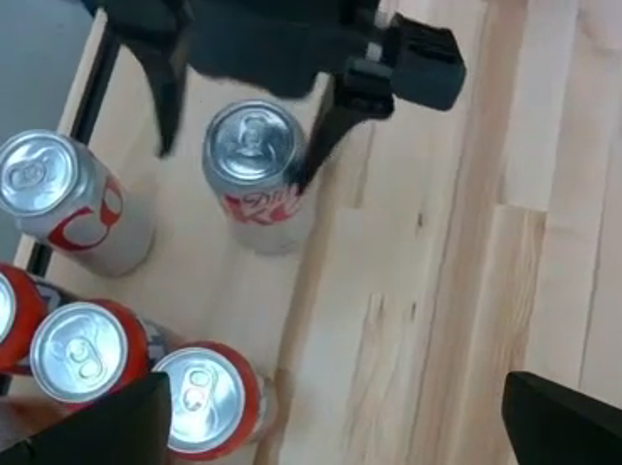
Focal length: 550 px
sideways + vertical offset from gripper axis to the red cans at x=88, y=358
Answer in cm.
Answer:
left by 11.9, down by 7.4
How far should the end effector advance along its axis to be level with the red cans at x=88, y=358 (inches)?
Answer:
6.7
